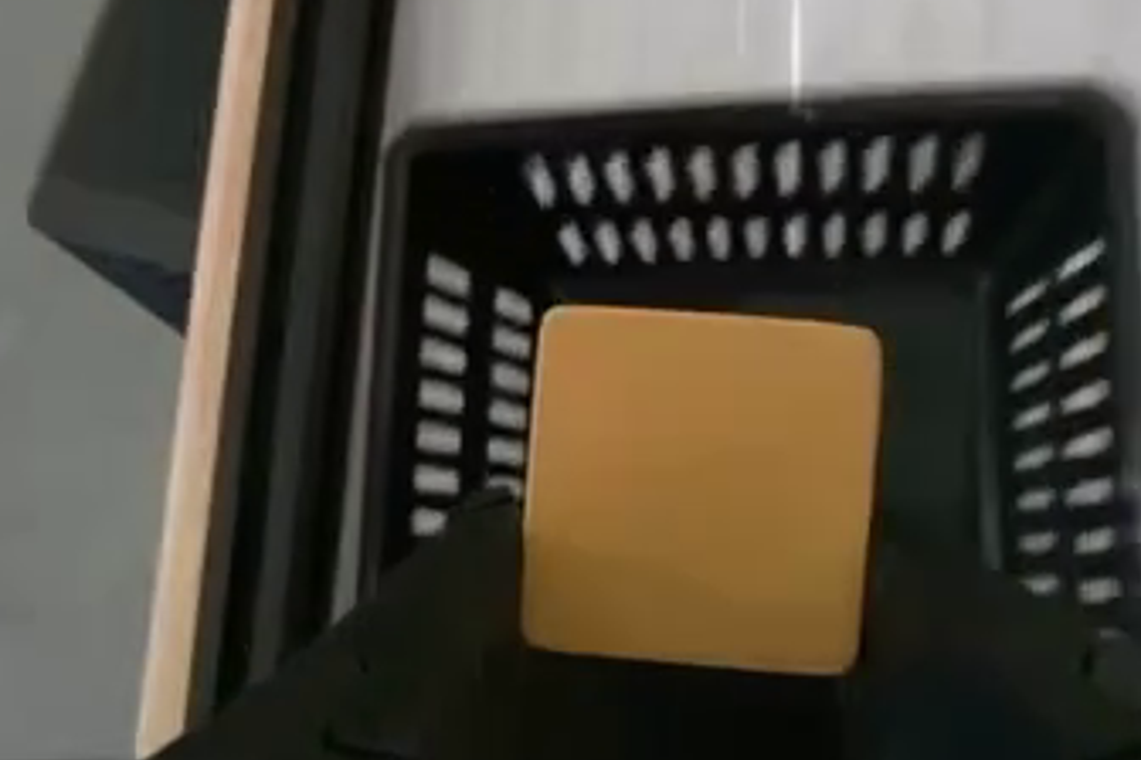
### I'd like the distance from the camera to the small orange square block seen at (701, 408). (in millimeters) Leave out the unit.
97

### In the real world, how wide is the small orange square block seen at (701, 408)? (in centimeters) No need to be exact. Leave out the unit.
3

